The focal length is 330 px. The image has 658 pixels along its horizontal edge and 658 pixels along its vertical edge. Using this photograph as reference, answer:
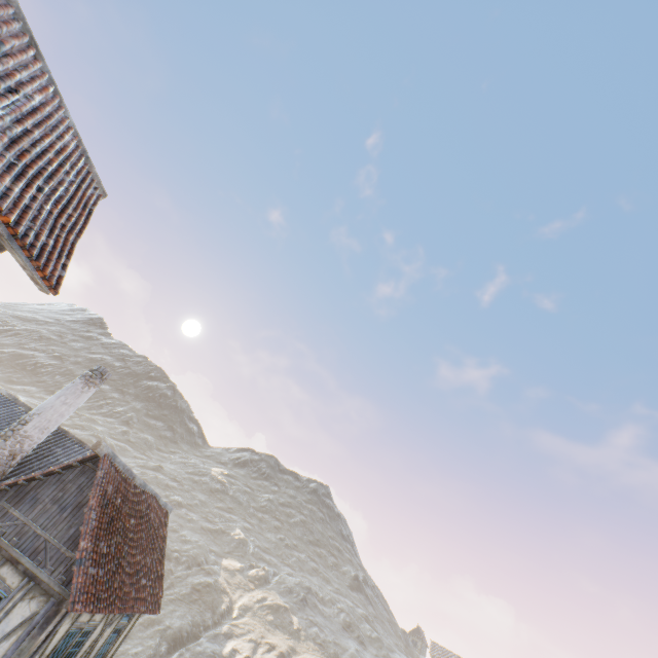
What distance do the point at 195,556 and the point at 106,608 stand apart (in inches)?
1866

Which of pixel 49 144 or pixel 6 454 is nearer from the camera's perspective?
pixel 49 144

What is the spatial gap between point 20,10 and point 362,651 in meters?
71.7

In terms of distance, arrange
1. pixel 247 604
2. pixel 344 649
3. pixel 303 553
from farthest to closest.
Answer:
pixel 303 553
pixel 344 649
pixel 247 604

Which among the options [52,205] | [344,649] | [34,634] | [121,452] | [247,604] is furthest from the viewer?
[121,452]

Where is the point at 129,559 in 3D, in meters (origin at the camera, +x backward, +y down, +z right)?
(-11.08, 7.77, -6.73)

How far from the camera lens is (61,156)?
6629 millimetres

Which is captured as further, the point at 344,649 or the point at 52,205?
the point at 344,649

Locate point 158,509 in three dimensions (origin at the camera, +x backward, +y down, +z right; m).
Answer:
(-14.38, 7.89, -7.44)

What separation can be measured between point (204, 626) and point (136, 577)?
115 ft

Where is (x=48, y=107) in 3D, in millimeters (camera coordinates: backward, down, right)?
(-6410, -4317, -5459)

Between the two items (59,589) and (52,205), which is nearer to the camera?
(52,205)

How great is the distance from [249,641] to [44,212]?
48262mm

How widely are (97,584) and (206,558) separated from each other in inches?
1953

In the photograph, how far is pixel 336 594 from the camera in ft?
217

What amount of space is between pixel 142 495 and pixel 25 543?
13.7 ft

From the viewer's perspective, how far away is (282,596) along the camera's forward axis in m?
50.9

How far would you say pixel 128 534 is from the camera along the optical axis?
36.8ft

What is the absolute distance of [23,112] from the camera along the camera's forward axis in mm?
5730

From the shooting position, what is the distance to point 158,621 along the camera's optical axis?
32.6 metres

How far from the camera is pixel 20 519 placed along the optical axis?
29.6 feet

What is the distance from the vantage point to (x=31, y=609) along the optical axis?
26.3 feet

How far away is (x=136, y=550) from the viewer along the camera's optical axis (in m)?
11.7
